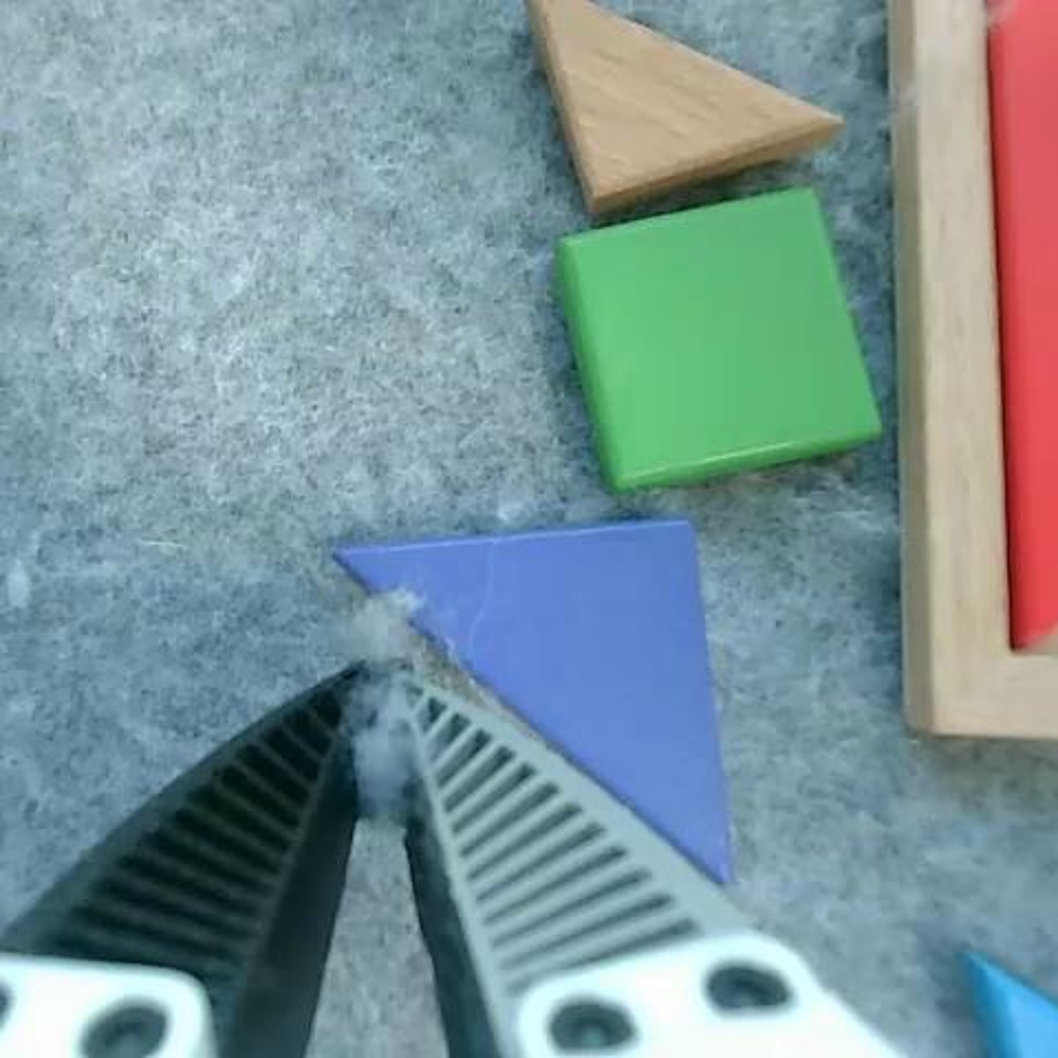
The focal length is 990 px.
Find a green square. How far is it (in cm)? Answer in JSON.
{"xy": [715, 336], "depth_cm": 13.0}
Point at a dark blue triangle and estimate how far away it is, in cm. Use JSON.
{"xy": [578, 649], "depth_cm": 12.7}
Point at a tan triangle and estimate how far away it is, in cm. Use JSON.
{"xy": [666, 106], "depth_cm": 13.4}
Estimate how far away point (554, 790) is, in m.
0.100
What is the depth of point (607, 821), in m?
0.094
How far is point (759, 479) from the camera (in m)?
0.136
